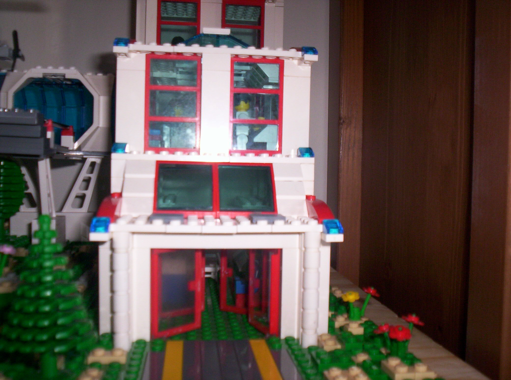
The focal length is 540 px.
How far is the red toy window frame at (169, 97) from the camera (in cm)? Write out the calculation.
Endpoints: (173, 54), (171, 152)
Actual size: about 5.7 cm
Apparent size = sqrt((173 - 171)^2 + (152 - 54)^2) = 98 px
Depth = focal length * actual size / apparent size = 540 * 5.7 / 98 = 31.4 cm
